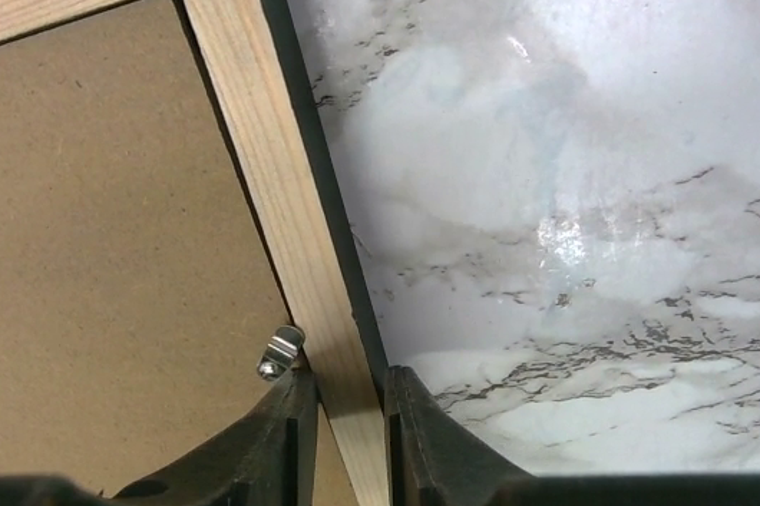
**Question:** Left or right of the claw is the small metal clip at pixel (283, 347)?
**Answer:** left

